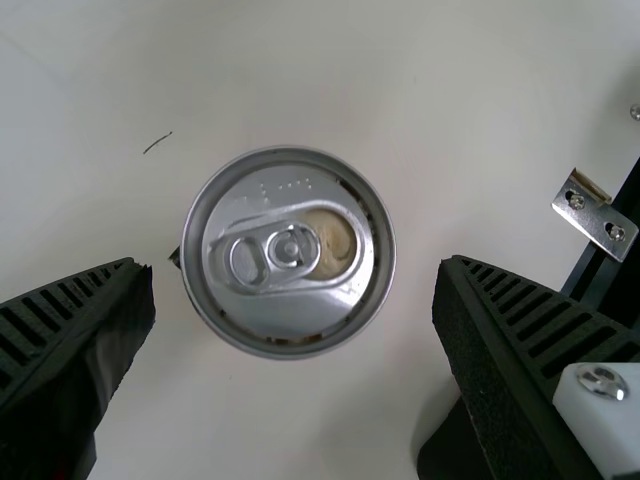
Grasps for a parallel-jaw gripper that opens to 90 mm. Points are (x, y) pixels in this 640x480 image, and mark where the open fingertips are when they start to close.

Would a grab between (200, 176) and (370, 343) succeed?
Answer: Yes

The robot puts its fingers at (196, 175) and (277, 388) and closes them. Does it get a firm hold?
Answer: Yes

